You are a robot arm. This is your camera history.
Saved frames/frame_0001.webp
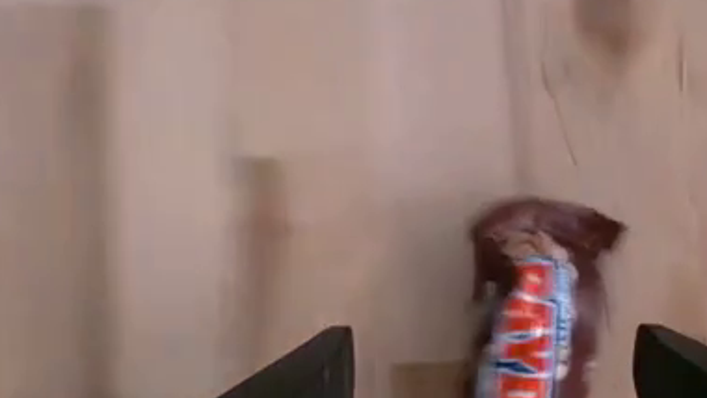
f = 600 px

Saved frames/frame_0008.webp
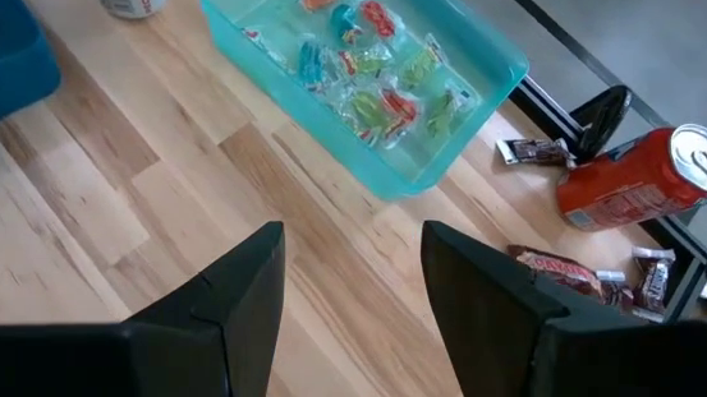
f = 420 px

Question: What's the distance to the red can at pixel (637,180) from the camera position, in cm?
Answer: ~32.5 centimetres

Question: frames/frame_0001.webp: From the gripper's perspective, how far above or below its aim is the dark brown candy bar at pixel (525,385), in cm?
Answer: down 2.7 centimetres

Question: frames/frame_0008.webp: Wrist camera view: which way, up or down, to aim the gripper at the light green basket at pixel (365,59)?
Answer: up

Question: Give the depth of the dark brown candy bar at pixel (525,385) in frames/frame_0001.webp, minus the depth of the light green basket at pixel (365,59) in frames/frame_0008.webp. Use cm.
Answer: -26.6 centimetres

